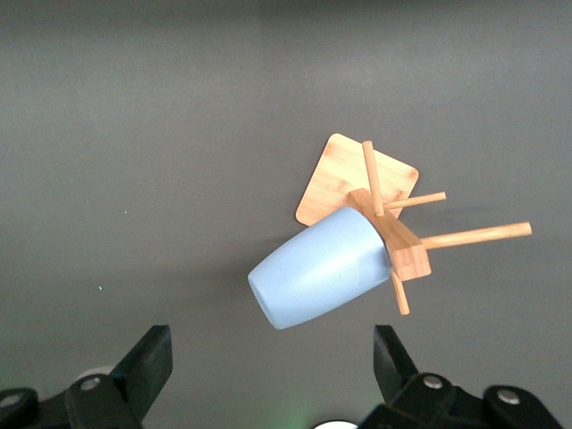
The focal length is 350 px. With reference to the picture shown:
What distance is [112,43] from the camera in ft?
1.862

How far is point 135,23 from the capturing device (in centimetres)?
55.9

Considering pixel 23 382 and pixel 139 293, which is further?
pixel 23 382

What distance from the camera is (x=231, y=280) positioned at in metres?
0.634

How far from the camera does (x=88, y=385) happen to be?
0.105 metres

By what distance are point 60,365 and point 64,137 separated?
0.455 meters

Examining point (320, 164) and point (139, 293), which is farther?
point (139, 293)

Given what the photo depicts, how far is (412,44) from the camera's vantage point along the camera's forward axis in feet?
1.770

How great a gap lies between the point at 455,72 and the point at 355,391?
1.943 ft

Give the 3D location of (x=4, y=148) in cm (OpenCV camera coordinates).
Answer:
(-51.0, -12.0, 61.4)

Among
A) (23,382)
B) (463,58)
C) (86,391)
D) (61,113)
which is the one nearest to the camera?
(86,391)

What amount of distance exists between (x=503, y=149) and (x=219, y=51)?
1.610ft

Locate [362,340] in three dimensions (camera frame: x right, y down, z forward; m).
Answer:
(0.138, 0.233, 0.641)

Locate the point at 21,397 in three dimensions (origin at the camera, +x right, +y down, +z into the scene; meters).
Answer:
(-0.078, 0.053, 0.100)

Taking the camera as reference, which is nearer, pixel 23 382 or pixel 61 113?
pixel 61 113

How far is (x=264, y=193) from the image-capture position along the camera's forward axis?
60.0 cm

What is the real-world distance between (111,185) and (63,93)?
6.83 inches

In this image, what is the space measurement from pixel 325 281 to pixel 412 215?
371mm

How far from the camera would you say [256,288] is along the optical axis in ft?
0.917

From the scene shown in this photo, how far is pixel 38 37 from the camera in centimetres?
57.3

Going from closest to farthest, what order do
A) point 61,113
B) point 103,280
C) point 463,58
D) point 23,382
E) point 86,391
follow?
point 86,391, point 463,58, point 61,113, point 103,280, point 23,382

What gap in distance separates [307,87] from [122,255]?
44.7 cm

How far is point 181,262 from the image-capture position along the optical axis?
63.4 centimetres
